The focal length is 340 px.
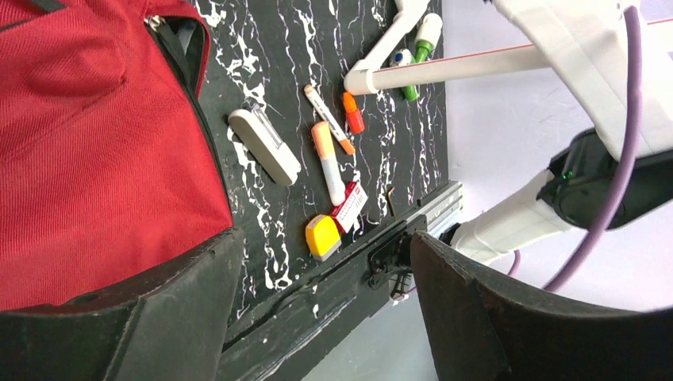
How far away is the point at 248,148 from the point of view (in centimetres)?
37.4

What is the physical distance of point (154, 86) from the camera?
23.6 cm

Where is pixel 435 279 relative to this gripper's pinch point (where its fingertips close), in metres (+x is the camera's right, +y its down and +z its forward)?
(0.036, 0.010, -0.038)

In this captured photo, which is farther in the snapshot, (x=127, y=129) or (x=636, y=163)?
(x=636, y=163)

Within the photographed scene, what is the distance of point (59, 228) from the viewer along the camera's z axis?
0.216 metres

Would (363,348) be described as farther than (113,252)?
Yes

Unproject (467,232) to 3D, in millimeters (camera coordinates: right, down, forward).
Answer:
(198, 57, 494)

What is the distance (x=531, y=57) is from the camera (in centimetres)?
30.6

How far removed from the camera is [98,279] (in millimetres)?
237

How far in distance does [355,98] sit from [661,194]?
35.7 cm

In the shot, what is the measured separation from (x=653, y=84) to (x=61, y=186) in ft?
1.375

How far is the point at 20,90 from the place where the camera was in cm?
17.8

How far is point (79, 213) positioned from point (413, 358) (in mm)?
721

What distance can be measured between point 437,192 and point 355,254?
1.007 ft

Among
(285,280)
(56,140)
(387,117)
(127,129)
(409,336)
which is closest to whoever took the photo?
(56,140)

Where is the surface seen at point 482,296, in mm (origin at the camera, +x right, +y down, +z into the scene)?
(35, 24, 78)

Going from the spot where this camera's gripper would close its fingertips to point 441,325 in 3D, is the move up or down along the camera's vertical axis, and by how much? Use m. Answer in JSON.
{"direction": "down", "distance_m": 0.023}

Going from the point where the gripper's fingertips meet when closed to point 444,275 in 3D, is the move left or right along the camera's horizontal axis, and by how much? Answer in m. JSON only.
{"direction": "right", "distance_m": 0.037}

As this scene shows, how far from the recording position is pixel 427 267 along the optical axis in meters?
0.121

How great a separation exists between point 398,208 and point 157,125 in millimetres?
472

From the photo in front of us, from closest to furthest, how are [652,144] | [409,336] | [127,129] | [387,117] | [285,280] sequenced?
1. [127,129]
2. [652,144]
3. [285,280]
4. [387,117]
5. [409,336]

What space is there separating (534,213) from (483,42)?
459 mm

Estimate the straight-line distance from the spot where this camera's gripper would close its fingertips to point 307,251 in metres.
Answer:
0.322

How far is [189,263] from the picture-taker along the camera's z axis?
98 millimetres

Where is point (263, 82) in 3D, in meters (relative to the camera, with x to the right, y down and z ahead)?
(-0.074, -0.124, 0.383)

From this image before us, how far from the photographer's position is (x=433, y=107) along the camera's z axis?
70.0 centimetres

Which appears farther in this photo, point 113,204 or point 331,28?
point 331,28
